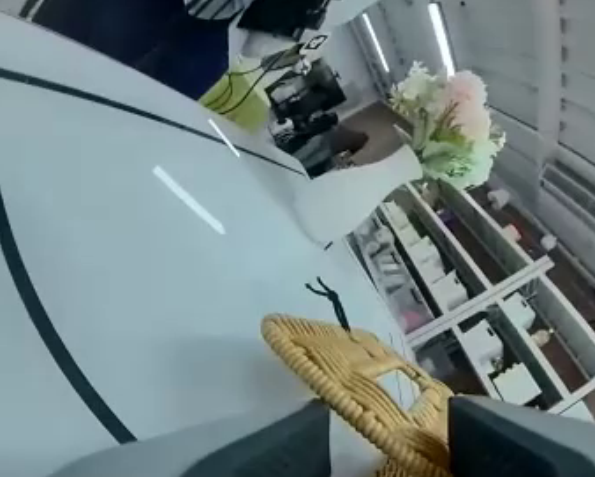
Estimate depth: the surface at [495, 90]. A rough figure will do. roughly 242 cm
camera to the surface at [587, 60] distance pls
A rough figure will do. roughly 103 cm
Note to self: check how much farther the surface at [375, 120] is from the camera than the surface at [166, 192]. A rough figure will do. roughly 528 cm
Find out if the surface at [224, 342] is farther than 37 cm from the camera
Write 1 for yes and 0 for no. 0
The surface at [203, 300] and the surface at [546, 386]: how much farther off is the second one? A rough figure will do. roughly 100 cm
